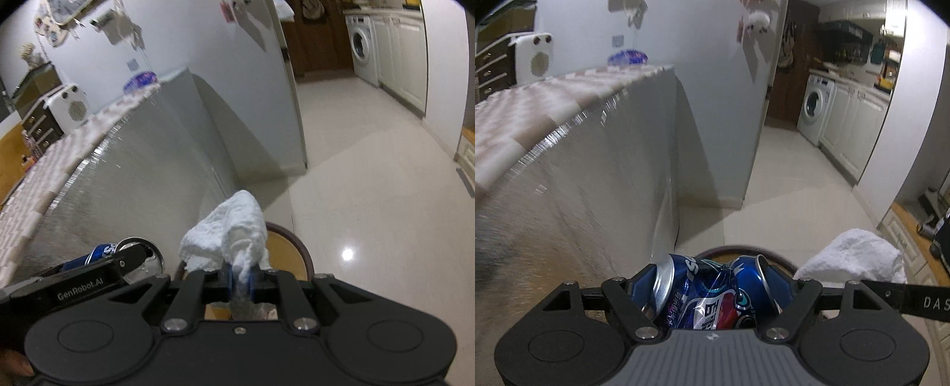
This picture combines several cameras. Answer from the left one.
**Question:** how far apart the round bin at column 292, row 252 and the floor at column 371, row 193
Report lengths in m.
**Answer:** Approx. 0.829 m.

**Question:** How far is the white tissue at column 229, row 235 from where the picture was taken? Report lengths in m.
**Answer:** Approx. 0.127 m.

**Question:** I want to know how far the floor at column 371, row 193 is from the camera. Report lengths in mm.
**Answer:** Approx. 979 mm.

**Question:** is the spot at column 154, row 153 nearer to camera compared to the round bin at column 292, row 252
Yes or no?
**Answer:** No.

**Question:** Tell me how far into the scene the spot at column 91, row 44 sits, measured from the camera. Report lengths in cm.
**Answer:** Approx. 68.0 cm.

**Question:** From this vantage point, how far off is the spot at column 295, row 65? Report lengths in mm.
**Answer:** Approx. 2437 mm.

